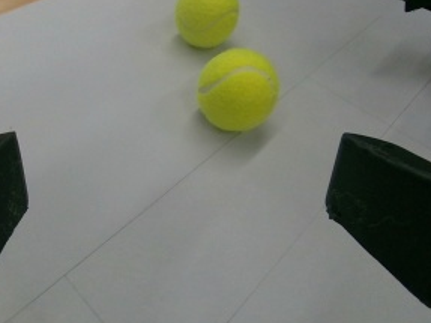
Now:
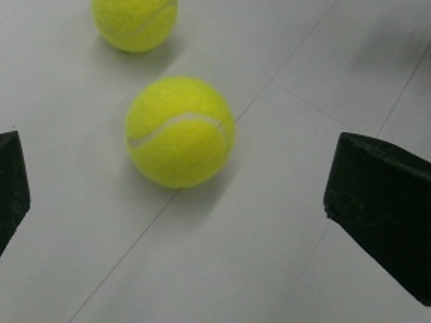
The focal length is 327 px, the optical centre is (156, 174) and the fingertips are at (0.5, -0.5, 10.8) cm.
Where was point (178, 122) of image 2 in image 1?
[240, 72]
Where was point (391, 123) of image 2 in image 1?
[405, 116]
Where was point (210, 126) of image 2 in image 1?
[263, 78]
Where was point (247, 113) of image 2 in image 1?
[286, 96]
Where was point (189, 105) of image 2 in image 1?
[249, 62]
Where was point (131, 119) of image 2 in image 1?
[203, 74]
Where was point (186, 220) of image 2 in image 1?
[236, 158]
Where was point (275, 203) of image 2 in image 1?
[306, 156]
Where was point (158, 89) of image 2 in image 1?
[226, 54]
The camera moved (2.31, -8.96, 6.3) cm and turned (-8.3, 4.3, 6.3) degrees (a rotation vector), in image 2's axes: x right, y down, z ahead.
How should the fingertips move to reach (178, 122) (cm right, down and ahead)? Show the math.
Match in image 1: (240, 72)
Lens distortion: small
Without the rotation = (240, 72) rotated by (8.3, -4.3, -6.3) degrees = (204, 11)
Disparity in y = 11 - 122 = -111 px
Pixels from centre = 11 - 174 = -163 px
Depth = (focal length * move down - pixels from centre * move ahead) / disparity = (327 * (-8.96) - (-163) * 6.3) / (-111) = (-2929.92 - (-1026.9)) / (-111) = -1903.02 / (-111) = 17.1 cm
Right of the camera = (x - centre x) * depth / focal length = (178 - 156) * 17.1 / 327 = 1.2 cm
Down from the camera = (y - centre y) * depth / focal length = (122 - 174) * 17.1 / 327 = -2.7 cm
Offset = (right, down, depth) - fingertips = (1.2, -2.7, 17.1) - (0.5, -0.5, 10.8) = (0.7, -2.2, 6.3) cm
Between the fingers? no
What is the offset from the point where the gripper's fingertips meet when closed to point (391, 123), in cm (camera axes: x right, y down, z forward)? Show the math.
Match in image 1: (405, 116)
Lens distortion: small
Without the rotation = (405, 116) rotated by (8.3, -4.3, -6.3) degrees = (367, 44)
Disparity in y = 44 - 123 = -79 px
Pixels from centre = 44 - 174 = -130 px
Depth = (focal length * move down - pixels from centre * move ahead) / disparity = (327 * (-8.96) - (-130) * 6.3) / (-79) = (-2929.92 - (-819)) / (-79) = -2110.92 / (-79) = 26.7 cm
Right of the camera: about 19.4 cm
Down from the camera: about -4.2 cm
Offset = (right, down, depth) - fingertips = (19.4, -4.2, 26.7) - (0.5, -0.5, 10.8) = (18.9, -3.7, 15.9) cm
Between the fingers? no
